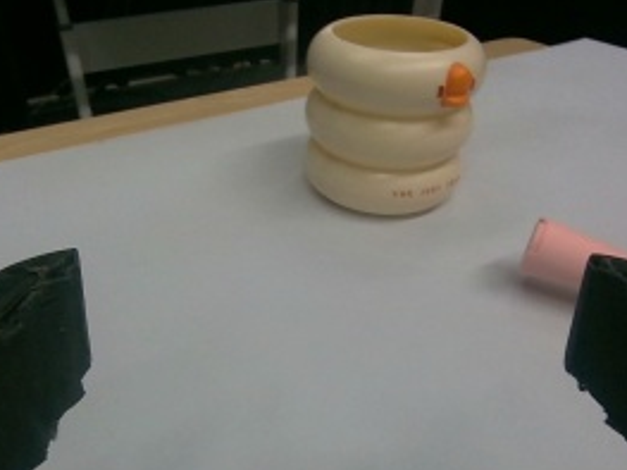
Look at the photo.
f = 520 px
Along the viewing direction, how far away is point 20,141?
17.1 in, roughly.
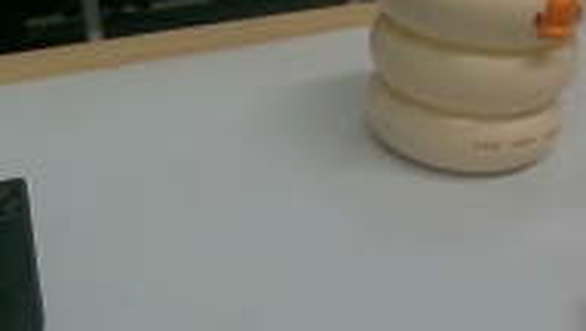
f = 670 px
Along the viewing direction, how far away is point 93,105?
15.2 in, roughly.
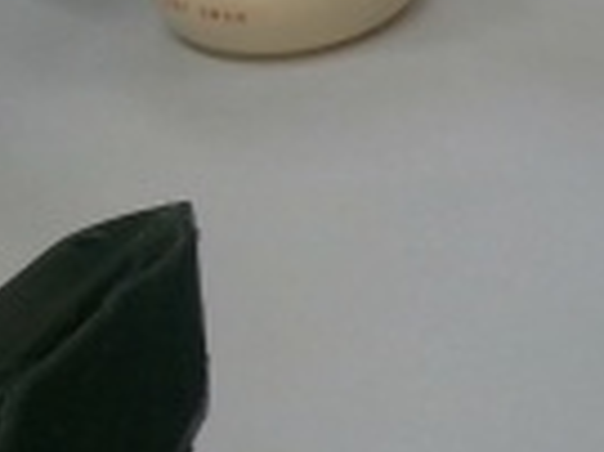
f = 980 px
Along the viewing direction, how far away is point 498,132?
11.5 in, roughly.
